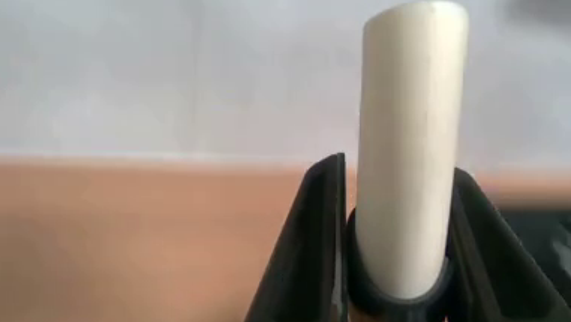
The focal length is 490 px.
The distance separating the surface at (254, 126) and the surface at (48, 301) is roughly 37.6 cm.
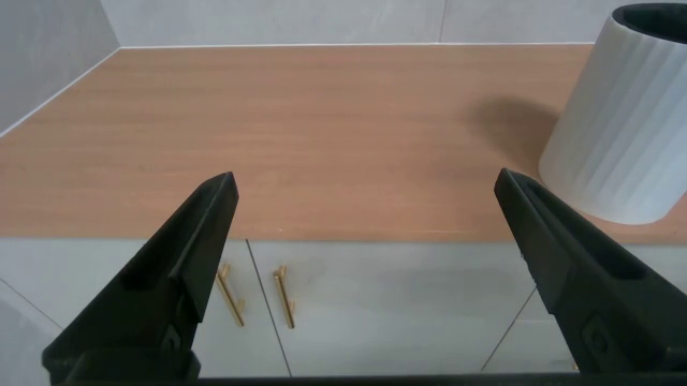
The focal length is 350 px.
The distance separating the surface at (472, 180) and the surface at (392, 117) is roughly 19.4 cm.
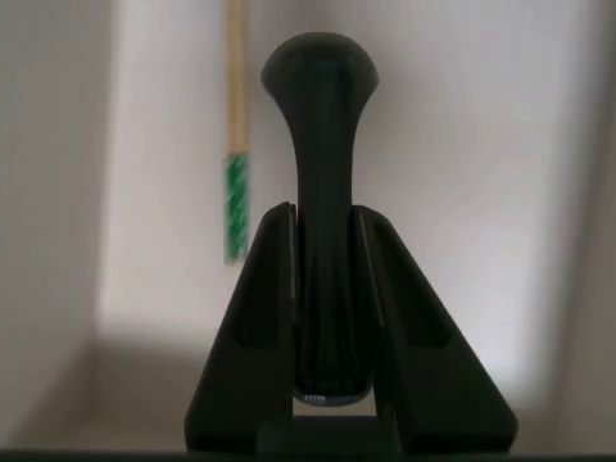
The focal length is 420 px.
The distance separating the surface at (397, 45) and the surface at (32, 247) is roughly 26.2 cm.
